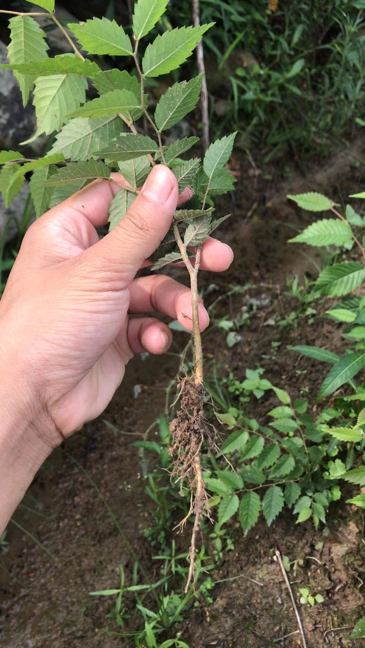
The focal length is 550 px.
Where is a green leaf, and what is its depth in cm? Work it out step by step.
Position in the image: (26, 48)
Edge pixels: (24, 107), (26, 15)
Apparent size = √((26 − 24)² + (107 − 15)²) = 92 px
Actual size ≈ 5.5 cm
Distance = focal length × actual size ÷ apparent size = 550 × 5.5 ÷ 92 = 32.9 cm
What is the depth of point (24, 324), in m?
0.36
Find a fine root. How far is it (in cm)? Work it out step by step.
Position in the image: (189, 456)
Edge pixels: (185, 592), (191, 376)
Apparent size = √((191 − 185)² + (592 − 376)²) = 216 px
Actual size ≈ 13.5 cm
Distance = focal length × actual size ÷ apparent size = 550 × 13.5 ÷ 216 = 34.4 cm
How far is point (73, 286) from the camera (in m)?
0.34
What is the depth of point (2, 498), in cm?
38.5
